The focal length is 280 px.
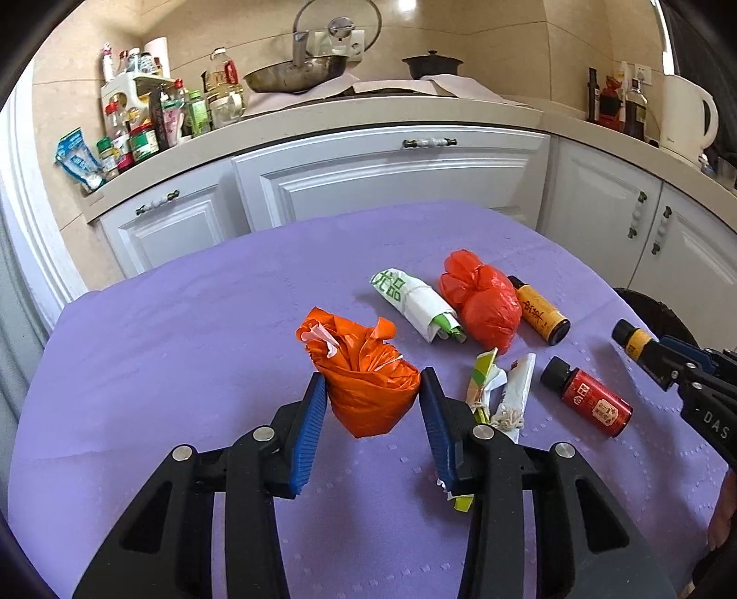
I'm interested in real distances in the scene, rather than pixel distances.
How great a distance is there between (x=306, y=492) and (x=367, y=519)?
0.036 meters

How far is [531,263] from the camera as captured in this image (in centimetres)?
26.0

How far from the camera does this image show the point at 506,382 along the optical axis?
15.6 cm

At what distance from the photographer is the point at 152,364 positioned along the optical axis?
196 millimetres

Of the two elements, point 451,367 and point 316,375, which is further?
point 451,367

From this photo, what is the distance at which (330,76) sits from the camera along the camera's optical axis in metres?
0.559

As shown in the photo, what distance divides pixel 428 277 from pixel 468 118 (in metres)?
0.505

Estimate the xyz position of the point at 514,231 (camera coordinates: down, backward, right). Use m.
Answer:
(-0.099, -0.317, 0.181)

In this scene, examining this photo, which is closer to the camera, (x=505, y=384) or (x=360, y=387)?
(x=360, y=387)

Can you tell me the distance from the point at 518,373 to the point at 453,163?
0.538 metres

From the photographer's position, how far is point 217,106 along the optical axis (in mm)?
477

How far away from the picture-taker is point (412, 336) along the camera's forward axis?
0.204 m

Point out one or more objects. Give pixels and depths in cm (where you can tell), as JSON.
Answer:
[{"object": "rolled white wrapper", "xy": [415, 304], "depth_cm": 19.6}, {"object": "pan", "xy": [295, 76], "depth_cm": 51.4}, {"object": "bottle", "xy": [634, 341]}, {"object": "crumpled orange plastic bag", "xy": [364, 373], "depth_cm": 10.8}]

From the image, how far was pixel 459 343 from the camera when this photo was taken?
194 millimetres

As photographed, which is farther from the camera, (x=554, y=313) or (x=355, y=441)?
(x=554, y=313)

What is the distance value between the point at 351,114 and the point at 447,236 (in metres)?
0.353

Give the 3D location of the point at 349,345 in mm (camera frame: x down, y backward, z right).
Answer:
(15, -117, -9)

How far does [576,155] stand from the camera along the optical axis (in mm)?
509
